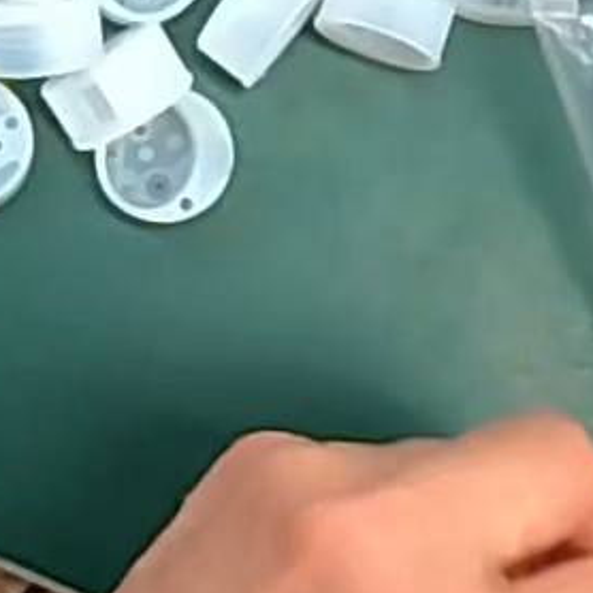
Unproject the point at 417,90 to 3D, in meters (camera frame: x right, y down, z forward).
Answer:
(0.026, -0.044, 0.300)

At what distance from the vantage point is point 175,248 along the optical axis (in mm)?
297

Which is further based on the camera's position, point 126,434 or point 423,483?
point 126,434

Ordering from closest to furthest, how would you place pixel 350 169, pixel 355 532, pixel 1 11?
pixel 355 532
pixel 1 11
pixel 350 169

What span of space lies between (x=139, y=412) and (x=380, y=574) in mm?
109

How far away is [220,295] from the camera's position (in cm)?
29.9

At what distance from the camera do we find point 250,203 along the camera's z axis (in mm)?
297

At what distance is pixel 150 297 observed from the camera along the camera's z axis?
0.978ft

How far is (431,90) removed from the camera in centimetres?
30.1

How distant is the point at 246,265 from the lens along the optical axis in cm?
29.9

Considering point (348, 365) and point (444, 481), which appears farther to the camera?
point (348, 365)

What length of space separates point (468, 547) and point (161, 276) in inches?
4.22

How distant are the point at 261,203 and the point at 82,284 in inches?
1.60

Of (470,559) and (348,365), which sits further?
(348,365)

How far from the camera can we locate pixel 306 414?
0.305 m

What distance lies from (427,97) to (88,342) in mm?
88

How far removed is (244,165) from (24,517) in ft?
0.279

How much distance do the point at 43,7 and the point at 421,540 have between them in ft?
0.407

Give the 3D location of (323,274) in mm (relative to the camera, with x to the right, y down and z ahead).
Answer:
(6, -5, 301)

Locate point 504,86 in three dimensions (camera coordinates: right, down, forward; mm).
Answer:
(45, -46, 306)

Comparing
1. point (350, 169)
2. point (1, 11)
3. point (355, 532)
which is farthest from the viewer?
point (350, 169)

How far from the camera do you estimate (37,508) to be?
11.79 inches

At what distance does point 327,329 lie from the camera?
0.990 ft
